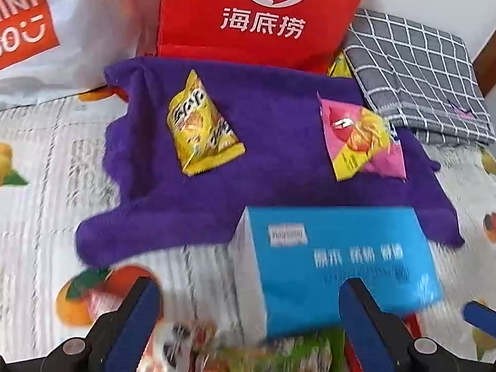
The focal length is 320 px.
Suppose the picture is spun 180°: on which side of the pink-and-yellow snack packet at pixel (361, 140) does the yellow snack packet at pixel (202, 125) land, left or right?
Right.
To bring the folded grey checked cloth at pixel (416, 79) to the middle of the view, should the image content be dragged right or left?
Left.
